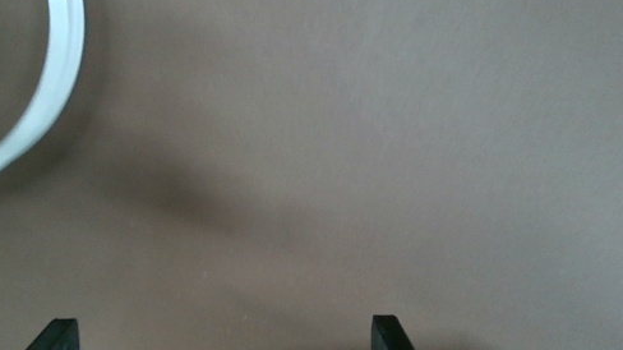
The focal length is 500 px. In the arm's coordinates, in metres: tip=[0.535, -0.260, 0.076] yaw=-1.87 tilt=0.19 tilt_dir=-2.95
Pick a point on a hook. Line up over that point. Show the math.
Hook: at (52, 35)
Where the gripper would land: (222, 224)
Offset right in the image ≈ -0.066 m
Offset up in the image ≈ 0.095 m
Image right, in the arm's axes = (cos(yaw), sin(yaw)) = (cos(-1.87), sin(-1.87)) = (-0.295, -0.956)
Image up, in the arm's axes = (-sin(yaw), cos(yaw)) = (0.956, -0.295)
Move = offset right × image right + offset up × image up = -0.066 × (-0.295, -0.956) + 0.095 × (0.956, -0.295) = (0.110, 0.035) m
Target = tip + move = (0.535, -0.260) + (0.110, 0.035) = (0.645, -0.225) m
Distance to move = √(0.110² + 0.035²) = 0.115 m
Lined up already (within 0.02 m)? 0.115 ≥ 0.02, so no
